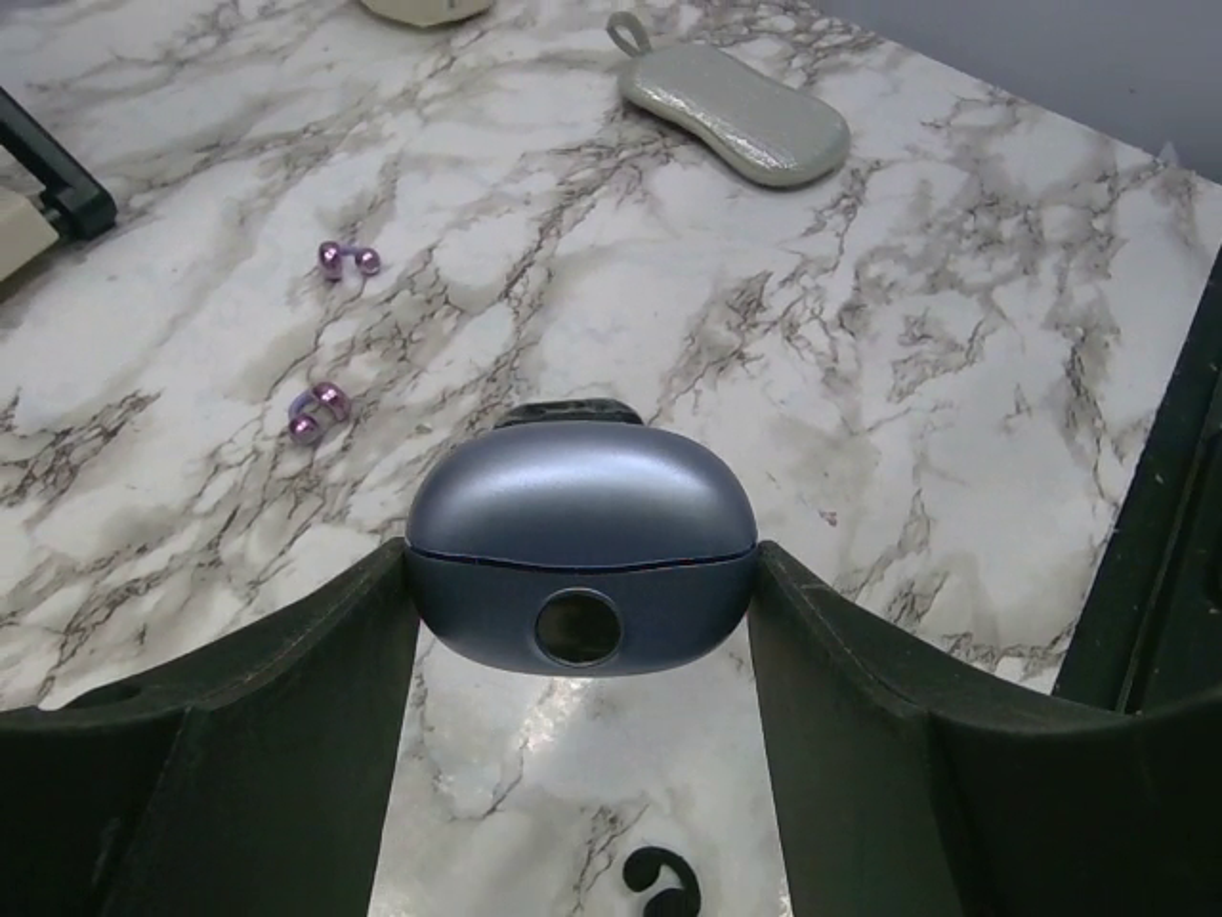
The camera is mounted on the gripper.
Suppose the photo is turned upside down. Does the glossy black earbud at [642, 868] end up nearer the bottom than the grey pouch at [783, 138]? no
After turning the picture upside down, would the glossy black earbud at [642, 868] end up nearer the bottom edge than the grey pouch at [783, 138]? no
